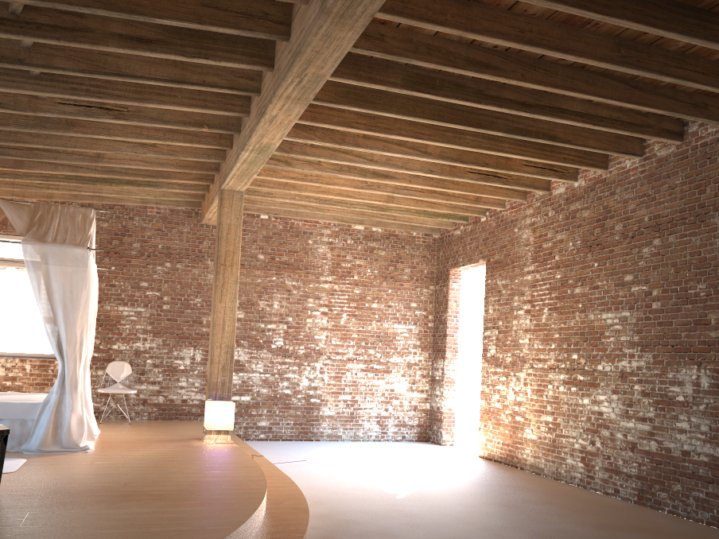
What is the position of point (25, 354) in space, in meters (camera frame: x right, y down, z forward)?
(-4.91, 1.26, 10.43)

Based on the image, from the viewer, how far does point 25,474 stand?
5.74 meters

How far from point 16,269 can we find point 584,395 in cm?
824

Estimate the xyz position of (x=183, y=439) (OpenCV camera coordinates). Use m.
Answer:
(-2.16, 2.09, 8.57)

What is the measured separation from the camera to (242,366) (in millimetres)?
11317

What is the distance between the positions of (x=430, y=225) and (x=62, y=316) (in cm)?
639

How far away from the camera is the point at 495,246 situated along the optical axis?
34.7 ft

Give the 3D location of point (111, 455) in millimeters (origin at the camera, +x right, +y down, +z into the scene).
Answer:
(-2463, 1860, 6947)

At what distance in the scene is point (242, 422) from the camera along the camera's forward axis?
36.8 ft

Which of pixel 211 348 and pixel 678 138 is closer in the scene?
pixel 678 138

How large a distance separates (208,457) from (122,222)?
16.9ft

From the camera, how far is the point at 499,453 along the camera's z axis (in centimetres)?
980

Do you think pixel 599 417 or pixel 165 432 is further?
pixel 165 432

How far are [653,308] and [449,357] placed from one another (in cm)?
502

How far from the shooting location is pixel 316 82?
5.39 m

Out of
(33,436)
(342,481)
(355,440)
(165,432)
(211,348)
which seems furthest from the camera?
(355,440)

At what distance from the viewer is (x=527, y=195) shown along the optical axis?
9821mm

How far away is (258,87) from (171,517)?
147 inches

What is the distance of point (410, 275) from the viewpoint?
12.4m

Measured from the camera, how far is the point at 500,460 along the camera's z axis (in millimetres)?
9764

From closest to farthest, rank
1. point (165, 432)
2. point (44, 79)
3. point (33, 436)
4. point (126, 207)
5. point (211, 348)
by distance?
point (44, 79), point (33, 436), point (211, 348), point (165, 432), point (126, 207)

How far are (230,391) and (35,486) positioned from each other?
137 inches
